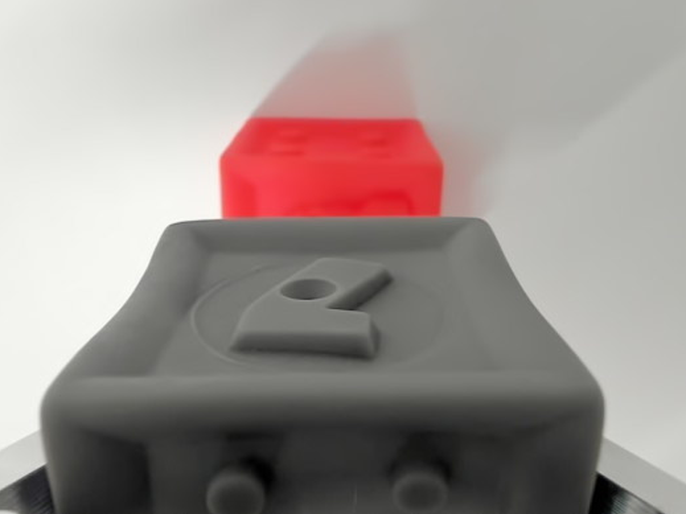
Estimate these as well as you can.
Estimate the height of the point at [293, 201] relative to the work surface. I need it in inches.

Its height is 2.0 in.

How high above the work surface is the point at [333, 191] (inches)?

It's 2.1 in up.

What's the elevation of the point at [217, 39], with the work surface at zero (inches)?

Its height is 0.0 in.

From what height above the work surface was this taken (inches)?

It's 8.2 in up.

